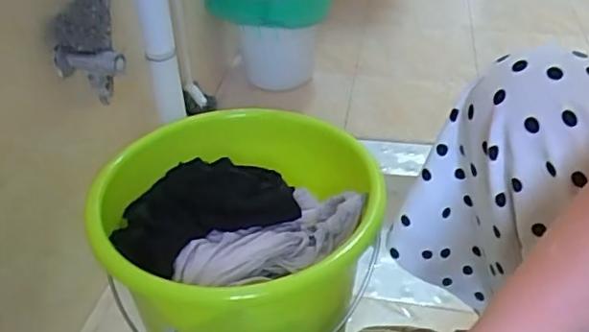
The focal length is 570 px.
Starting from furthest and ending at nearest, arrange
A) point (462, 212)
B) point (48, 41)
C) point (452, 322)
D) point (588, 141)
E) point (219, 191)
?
point (452, 322) → point (48, 41) → point (219, 191) → point (462, 212) → point (588, 141)

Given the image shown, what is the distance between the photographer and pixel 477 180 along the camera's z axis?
48.4 cm

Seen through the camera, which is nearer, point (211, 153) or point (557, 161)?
point (557, 161)

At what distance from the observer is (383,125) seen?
1.226 metres

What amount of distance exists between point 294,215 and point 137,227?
0.171m

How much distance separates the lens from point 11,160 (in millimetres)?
665

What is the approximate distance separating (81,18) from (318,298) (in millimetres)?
453

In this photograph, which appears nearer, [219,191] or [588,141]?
[588,141]

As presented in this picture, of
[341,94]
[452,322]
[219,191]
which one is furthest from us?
[341,94]

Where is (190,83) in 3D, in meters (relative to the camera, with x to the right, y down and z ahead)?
(-0.203, -0.162, 1.104)

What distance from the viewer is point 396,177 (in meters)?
1.114

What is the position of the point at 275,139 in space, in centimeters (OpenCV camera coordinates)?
(-2.4, -3.4, 73.9)

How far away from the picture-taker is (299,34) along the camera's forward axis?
1227 mm

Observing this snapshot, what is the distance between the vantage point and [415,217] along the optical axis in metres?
0.543

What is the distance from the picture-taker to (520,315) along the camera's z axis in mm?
356

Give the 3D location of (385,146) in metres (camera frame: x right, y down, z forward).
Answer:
(0.187, -0.041, 1.166)

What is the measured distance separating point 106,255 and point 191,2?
2.290 ft

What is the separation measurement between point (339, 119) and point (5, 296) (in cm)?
91.5

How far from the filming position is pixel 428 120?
1.248 m

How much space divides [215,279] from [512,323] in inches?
11.86

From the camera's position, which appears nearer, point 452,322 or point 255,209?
point 255,209

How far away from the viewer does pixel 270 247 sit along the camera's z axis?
0.594 metres

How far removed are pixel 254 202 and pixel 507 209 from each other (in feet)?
0.875
